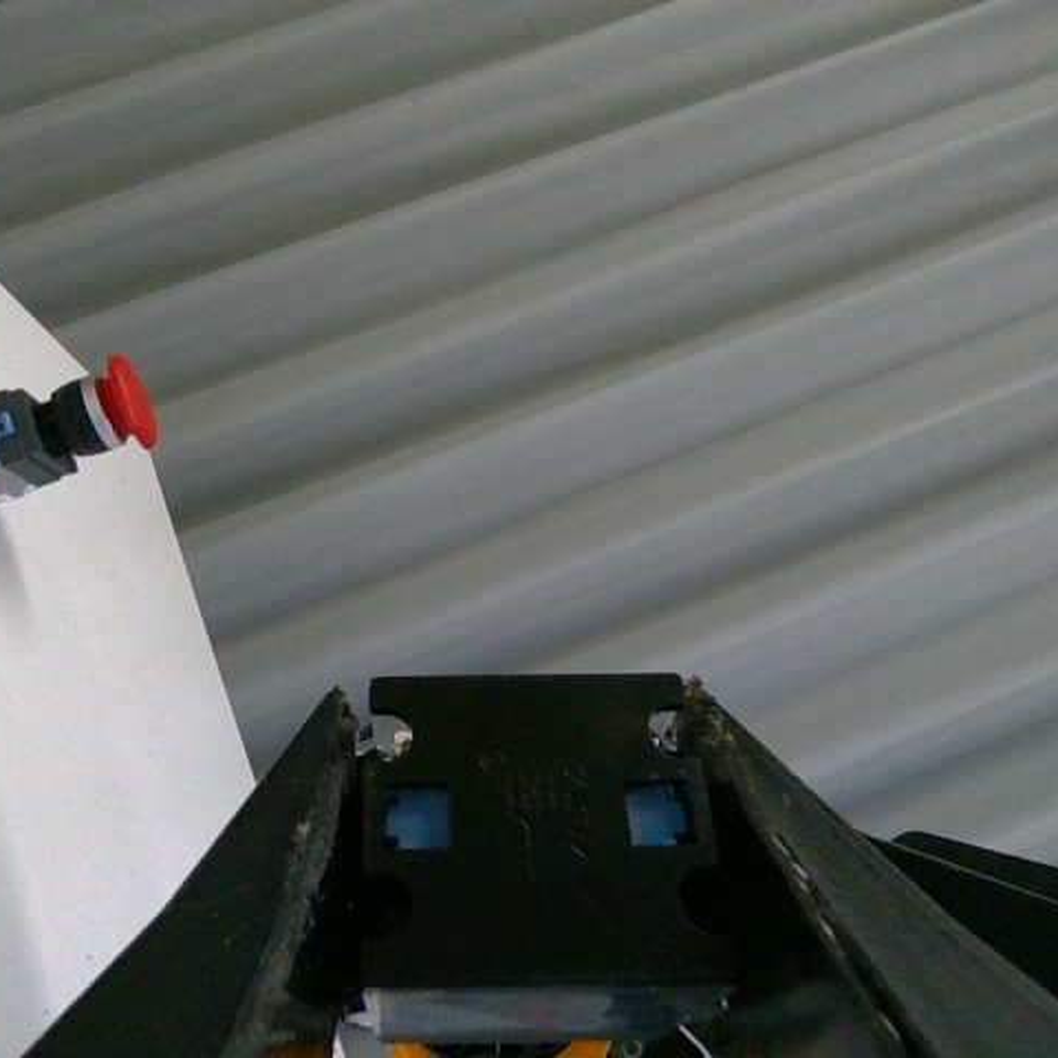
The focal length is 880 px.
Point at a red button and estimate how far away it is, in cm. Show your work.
Pixel: (124, 395)
Endpoints: (108, 359), (142, 445)
Size in the image = sqrt((142 - 108)^2 + (445 - 359)^2) = 92 px
Actual size: about 3.4 cm
Depth = focal length * actual size / size in the image = 880 * 3.4 / 92 = 32.5 cm
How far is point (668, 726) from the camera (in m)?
0.086
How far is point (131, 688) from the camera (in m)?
0.468
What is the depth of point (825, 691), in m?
0.949
